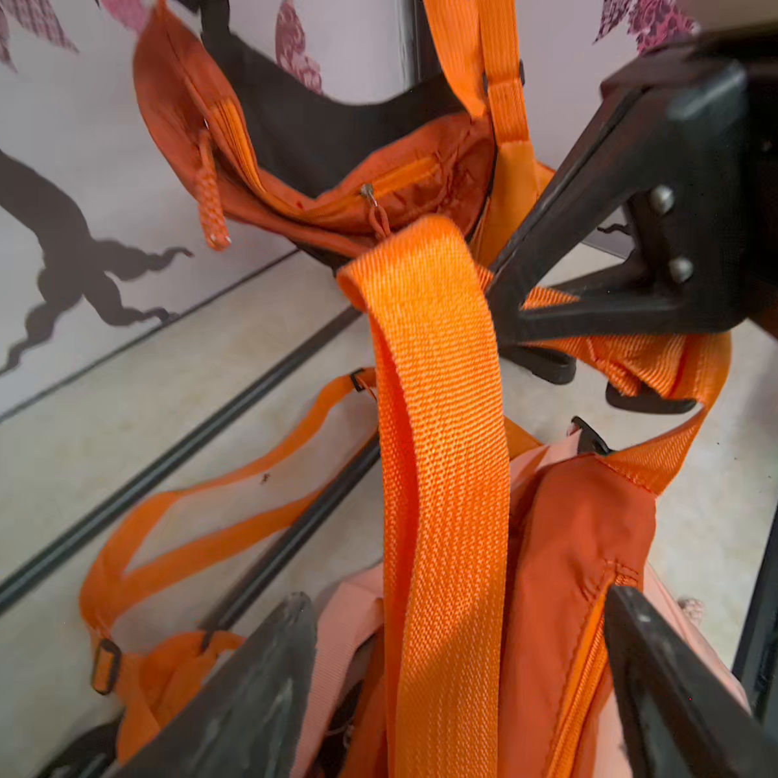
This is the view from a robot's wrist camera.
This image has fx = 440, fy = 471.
(1) In the eye-in-hand camera, how far vertically is the raised strap at (x=440, y=438) from the gripper's approach line? (in inches)
Solution: up 1.0 inches
(2) Teleop check — nudging the hand 3 inches forward, would it still be short of the raised strap at (x=440, y=438)?
Solution: no
